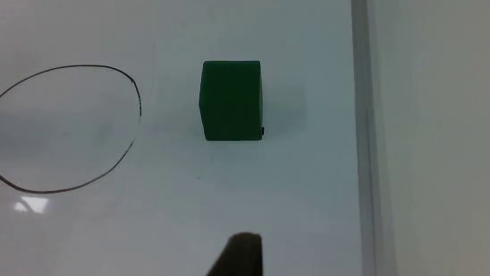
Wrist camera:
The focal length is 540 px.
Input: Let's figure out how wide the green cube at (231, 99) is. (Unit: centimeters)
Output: It's about 5.0 cm across.
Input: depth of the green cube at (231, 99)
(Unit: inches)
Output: The camera is 16.9 in from the green cube at (231, 99).
